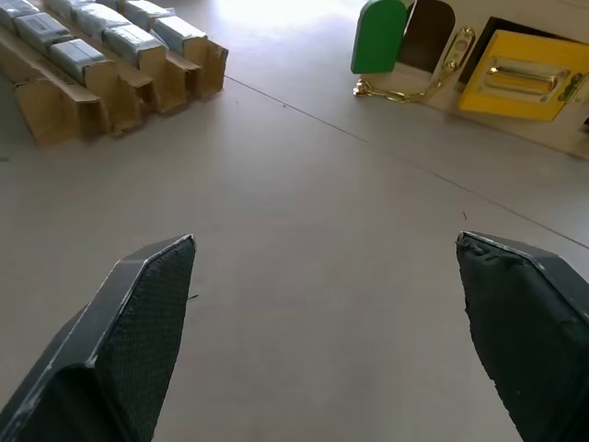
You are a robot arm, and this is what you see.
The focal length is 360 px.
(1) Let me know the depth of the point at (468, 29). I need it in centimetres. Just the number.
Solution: 32.7
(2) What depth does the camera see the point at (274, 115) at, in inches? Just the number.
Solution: 13.2
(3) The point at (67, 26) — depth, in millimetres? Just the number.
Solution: 308
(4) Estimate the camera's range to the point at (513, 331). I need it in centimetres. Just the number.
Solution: 7.2
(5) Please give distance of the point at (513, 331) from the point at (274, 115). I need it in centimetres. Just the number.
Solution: 29.6
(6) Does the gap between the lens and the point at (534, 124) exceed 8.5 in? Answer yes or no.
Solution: Yes
